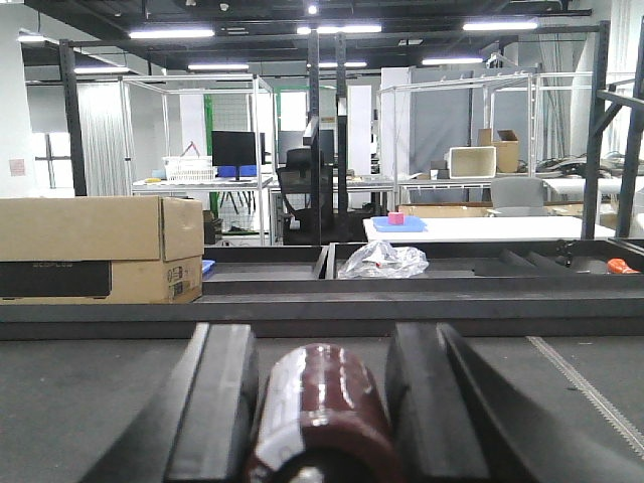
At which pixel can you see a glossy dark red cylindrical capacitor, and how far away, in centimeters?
[323, 414], 8.3 centimeters

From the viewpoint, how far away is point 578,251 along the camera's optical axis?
1.706 meters

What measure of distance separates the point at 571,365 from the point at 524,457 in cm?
89.0

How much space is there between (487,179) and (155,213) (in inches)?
100.96

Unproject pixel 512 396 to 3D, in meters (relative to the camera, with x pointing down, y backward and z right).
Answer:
(0.028, -0.082, 0.031)

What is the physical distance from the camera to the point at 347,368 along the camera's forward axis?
0.330ft

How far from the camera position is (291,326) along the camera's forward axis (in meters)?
0.990

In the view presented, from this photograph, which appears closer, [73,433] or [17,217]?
[73,433]

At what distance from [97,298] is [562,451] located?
108.3cm

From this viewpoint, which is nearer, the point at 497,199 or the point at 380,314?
the point at 380,314

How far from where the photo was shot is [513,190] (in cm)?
286.7

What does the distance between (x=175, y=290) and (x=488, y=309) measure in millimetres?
642

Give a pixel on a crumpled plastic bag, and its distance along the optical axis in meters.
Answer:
[382,261], 1.585 meters

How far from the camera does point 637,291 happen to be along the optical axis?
1.155 m

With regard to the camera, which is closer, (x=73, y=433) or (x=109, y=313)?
(x=73, y=433)

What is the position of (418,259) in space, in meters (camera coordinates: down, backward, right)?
(0.108, -1.590, 0.311)

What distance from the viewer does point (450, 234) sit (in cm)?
203.4

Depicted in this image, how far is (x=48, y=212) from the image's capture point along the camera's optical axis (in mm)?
1011

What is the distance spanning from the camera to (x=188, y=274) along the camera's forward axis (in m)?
1.140
